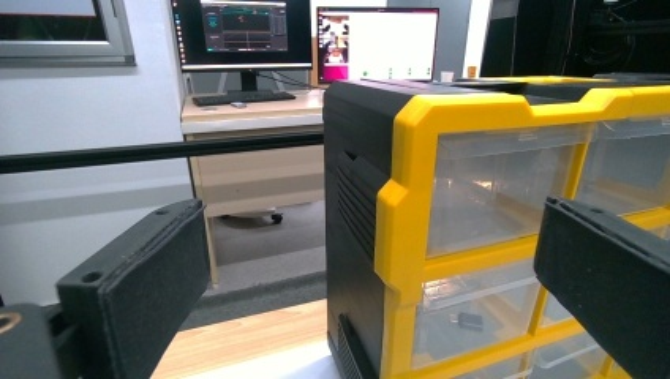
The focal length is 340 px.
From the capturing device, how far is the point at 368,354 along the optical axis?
264 millimetres

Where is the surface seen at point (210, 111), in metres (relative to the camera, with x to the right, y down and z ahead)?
(-0.463, -0.291, 1.270)

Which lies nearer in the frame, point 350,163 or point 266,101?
point 350,163

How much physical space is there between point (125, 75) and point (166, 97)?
0.131 meters

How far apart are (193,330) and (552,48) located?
4.830 feet

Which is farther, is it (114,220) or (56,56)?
(114,220)

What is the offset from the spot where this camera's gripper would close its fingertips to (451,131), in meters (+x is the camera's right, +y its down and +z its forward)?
(0.048, -0.036, 0.057)

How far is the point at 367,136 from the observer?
213 millimetres

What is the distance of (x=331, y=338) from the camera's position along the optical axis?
14.79 inches

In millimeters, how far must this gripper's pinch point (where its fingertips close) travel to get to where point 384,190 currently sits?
73

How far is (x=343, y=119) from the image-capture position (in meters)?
0.253

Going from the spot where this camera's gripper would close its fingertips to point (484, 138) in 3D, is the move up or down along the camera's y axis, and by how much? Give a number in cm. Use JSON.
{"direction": "up", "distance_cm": 3.5}

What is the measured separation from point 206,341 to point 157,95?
0.958m

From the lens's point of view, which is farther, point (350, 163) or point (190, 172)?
point (190, 172)

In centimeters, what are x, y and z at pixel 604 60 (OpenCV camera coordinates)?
(95.9, -46.1, 121.4)

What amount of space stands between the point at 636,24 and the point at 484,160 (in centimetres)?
134.6

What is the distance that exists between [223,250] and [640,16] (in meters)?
1.876

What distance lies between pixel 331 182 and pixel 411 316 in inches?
5.10

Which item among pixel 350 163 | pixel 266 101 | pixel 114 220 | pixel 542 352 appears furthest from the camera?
pixel 266 101

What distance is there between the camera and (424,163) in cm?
17.2

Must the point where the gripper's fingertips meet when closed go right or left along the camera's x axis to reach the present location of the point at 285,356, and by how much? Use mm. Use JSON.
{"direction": "left", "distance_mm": 70}

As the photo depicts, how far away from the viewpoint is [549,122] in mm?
191

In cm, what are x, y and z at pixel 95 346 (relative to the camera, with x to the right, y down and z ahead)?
(-4.0, 2.6, 5.6)

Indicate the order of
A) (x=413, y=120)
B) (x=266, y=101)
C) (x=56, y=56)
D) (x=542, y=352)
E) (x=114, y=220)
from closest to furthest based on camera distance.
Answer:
1. (x=413, y=120)
2. (x=542, y=352)
3. (x=56, y=56)
4. (x=114, y=220)
5. (x=266, y=101)

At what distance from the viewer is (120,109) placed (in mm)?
1110

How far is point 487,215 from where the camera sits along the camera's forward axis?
22.1 centimetres

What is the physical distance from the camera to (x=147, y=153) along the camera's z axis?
914mm
